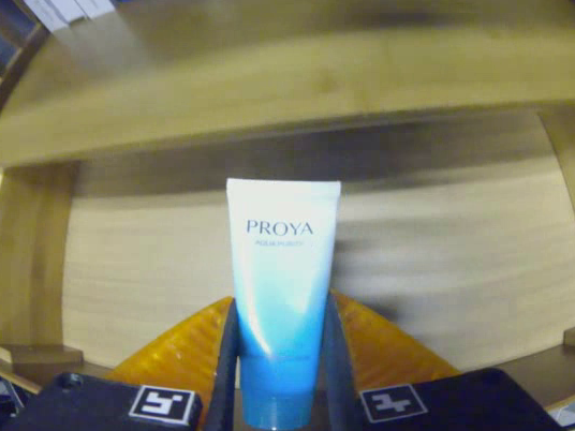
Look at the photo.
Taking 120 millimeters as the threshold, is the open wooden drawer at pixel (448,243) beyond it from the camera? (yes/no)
yes
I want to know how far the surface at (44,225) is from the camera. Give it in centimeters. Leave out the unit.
27.6
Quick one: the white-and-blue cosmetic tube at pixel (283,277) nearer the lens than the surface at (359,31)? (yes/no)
yes
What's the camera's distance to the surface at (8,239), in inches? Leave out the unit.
8.9
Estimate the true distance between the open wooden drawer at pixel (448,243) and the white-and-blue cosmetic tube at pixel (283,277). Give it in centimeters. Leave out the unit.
17.2
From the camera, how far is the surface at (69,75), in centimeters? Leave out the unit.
22.1
